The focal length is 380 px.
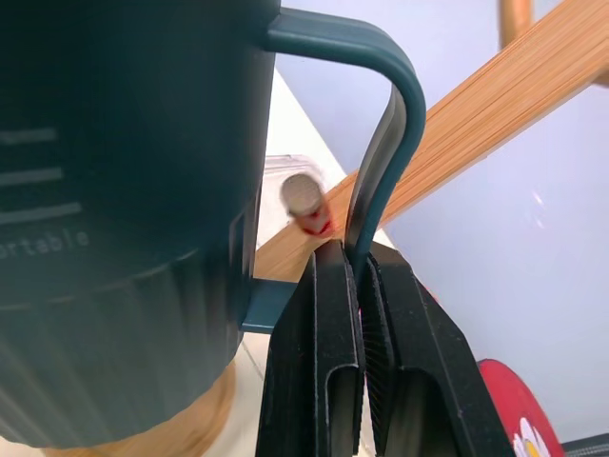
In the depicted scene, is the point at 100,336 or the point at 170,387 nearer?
the point at 100,336

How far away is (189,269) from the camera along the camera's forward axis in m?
0.073

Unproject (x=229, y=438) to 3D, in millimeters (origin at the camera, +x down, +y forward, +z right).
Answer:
(147, 262, -49)

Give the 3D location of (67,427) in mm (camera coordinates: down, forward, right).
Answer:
(47, 89, -56)

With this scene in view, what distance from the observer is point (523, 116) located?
0.117 meters

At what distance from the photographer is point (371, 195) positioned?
0.247ft

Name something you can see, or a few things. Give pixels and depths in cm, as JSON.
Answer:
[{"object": "slanted peg", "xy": [496, 94], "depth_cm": 11.4}]

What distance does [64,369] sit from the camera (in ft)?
0.246

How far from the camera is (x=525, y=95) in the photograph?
0.114m

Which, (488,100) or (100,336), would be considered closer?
(100,336)

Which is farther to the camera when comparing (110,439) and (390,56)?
(110,439)

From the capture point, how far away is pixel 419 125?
0.065 meters

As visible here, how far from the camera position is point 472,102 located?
0.377ft

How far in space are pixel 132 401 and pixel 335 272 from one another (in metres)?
0.060

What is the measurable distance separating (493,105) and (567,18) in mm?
27

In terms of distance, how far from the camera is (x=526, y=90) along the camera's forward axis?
0.373 feet

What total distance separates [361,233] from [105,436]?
0.273 feet

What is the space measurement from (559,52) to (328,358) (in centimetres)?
11.0
